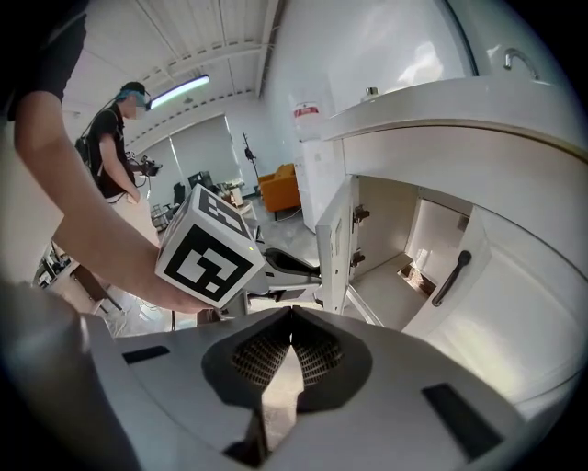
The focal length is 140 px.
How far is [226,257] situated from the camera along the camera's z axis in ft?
0.30

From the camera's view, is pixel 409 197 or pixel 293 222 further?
pixel 293 222

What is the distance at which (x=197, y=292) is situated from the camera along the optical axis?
0.10 metres

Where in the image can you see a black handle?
(453,276)

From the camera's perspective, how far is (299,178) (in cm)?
127.1

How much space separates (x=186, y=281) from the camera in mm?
89

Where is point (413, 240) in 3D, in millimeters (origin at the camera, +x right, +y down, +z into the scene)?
(637, 19, 603)

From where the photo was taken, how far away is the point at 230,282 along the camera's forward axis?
10.2cm

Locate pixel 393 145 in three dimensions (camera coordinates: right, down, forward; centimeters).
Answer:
(17.0, -15.5, 18.2)

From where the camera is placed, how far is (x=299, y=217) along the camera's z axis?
180.1 centimetres

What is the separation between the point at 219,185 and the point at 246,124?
180.6cm

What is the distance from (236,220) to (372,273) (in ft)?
2.08

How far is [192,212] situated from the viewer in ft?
0.25

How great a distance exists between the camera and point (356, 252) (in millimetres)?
479

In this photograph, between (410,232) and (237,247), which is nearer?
(237,247)

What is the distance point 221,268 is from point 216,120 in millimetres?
4599

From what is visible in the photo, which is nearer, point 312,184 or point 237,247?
point 237,247

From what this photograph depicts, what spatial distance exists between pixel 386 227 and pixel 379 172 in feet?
1.08
